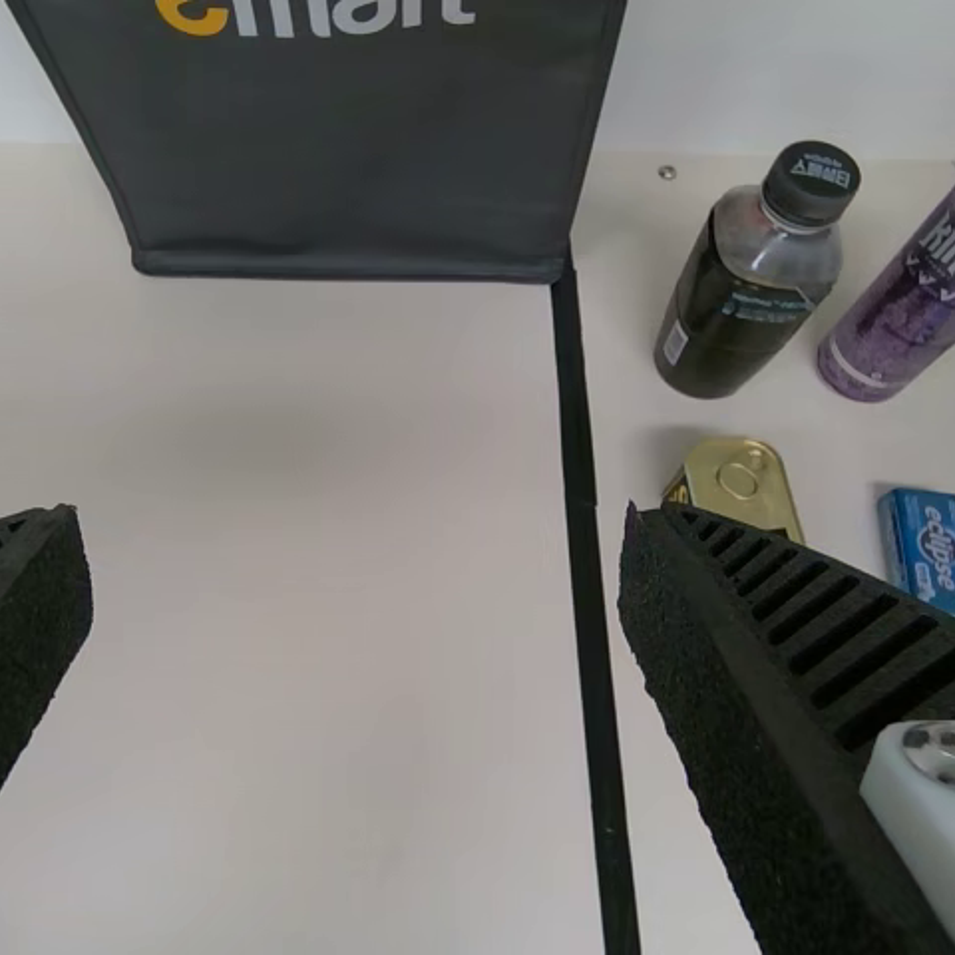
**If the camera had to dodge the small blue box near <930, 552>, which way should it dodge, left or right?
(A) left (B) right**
A

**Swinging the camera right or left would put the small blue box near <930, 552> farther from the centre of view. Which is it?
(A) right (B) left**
B

